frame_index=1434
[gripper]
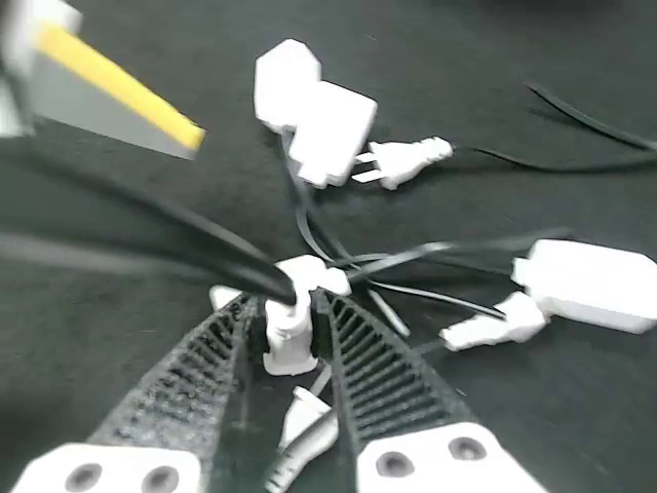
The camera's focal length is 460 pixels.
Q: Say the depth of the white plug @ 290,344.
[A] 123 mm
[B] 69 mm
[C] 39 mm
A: [A]
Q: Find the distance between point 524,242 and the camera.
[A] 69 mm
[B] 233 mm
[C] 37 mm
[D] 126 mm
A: [B]
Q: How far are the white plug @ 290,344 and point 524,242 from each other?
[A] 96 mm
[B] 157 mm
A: [B]
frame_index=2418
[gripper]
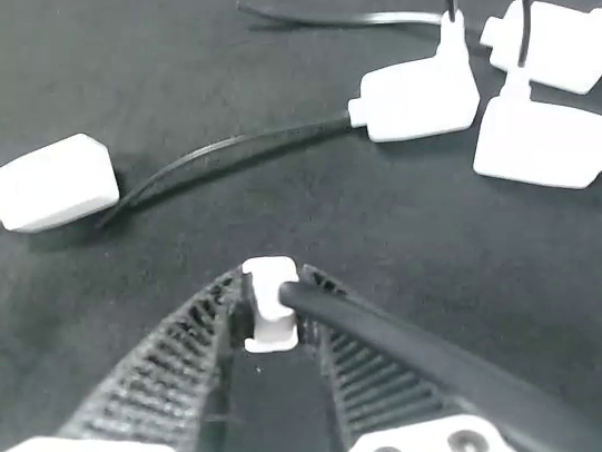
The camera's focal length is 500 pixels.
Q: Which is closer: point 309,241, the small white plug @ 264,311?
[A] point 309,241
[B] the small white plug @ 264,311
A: [B]
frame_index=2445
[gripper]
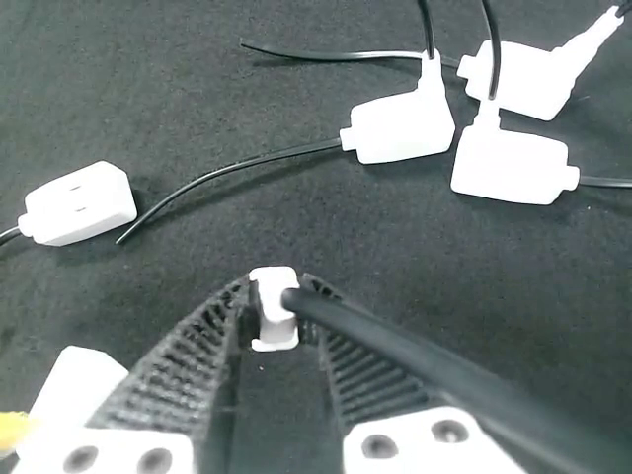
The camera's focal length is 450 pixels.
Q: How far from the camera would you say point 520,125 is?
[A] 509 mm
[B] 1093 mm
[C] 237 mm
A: [C]
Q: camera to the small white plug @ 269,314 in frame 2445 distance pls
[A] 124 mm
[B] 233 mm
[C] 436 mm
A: [A]
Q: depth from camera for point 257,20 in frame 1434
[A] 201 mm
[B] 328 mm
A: [B]
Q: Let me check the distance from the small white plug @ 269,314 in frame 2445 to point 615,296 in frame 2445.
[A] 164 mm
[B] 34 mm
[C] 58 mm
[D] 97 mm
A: [A]
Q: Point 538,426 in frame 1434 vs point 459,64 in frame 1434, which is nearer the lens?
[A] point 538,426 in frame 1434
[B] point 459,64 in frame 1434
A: [A]
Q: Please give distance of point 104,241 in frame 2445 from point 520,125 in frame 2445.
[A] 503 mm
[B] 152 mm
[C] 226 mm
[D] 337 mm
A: [C]
